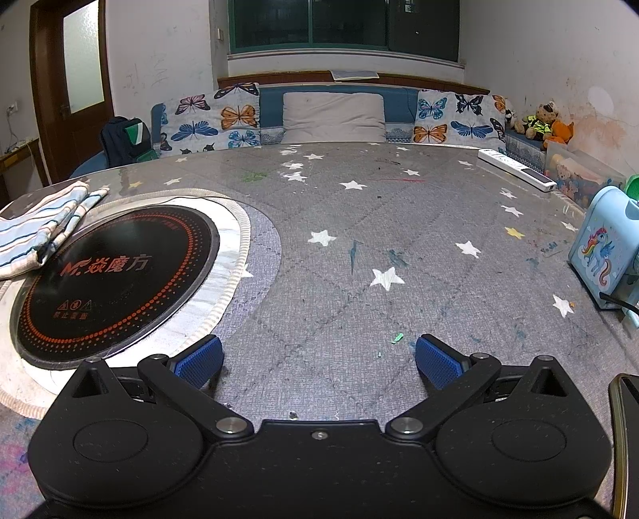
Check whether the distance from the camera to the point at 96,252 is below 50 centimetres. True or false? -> true
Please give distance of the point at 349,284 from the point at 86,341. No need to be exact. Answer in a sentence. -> distance from the point at 349,284 to the point at 86,341 is roughly 19 centimetres
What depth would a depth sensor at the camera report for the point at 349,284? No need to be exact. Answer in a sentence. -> The point at 349,284 sits 20 centimetres from the camera.
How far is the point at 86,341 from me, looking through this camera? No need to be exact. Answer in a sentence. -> The point at 86,341 sits 15 centimetres from the camera.
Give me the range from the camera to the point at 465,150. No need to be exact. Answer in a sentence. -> The camera sees the point at 465,150 at a depth of 49 centimetres.
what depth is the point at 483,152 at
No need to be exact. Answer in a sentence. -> The point at 483,152 has a depth from the camera of 44 centimetres.
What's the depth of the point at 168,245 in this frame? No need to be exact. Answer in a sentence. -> The point at 168,245 sits 24 centimetres from the camera.
